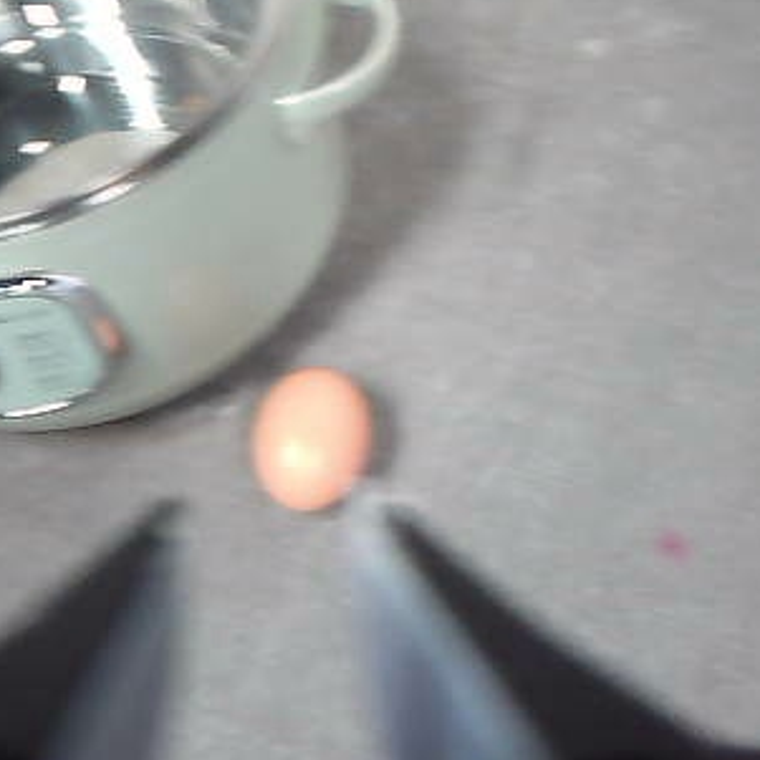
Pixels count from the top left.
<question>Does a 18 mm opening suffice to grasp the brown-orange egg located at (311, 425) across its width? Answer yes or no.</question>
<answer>no</answer>
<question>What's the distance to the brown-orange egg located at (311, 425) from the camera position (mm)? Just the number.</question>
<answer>422</answer>
